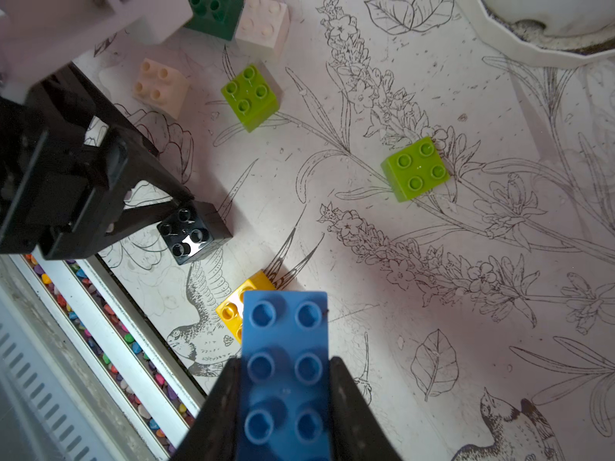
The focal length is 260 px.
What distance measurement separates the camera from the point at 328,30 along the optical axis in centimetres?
20.5

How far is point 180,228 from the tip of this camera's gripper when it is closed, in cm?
11.9

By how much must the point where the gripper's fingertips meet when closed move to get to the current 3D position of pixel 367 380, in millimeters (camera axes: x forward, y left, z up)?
(112, -54, -59)

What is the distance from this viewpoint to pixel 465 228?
0.203 metres

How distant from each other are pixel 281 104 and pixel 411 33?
0.110 metres

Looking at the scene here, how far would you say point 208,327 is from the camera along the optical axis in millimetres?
211

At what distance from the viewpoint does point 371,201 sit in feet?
0.674

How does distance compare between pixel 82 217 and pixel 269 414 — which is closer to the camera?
pixel 269 414

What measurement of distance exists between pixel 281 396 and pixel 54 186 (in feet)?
0.389

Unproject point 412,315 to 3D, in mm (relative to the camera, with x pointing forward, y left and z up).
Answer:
(206, -78, -60)

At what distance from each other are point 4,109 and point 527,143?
0.985 feet

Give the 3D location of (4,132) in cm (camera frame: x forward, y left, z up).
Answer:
(9.3, 12.3, 3.7)

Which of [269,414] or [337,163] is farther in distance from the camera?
[337,163]

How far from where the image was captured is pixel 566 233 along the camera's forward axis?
201 millimetres

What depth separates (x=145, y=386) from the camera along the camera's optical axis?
21.3 cm

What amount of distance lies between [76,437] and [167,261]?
166 millimetres

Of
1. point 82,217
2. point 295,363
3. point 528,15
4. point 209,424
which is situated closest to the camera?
point 209,424

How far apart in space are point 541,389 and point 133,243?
33.1 centimetres

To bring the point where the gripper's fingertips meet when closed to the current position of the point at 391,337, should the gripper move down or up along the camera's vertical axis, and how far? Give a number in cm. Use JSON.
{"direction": "down", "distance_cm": 2.7}

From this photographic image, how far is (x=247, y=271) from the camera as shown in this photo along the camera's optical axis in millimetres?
210

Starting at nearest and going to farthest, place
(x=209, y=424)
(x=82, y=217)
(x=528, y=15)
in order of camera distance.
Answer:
(x=209, y=424), (x=82, y=217), (x=528, y=15)

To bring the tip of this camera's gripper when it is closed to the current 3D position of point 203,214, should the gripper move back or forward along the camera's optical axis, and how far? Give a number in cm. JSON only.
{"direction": "forward", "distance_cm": 8.0}

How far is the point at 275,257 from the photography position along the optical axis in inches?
8.22

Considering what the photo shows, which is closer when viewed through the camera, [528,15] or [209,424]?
[209,424]

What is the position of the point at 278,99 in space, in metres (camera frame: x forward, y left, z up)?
(0.207, 0.024, 0.099)

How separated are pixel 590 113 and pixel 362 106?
155 mm

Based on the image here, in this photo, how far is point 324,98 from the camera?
0.675 ft
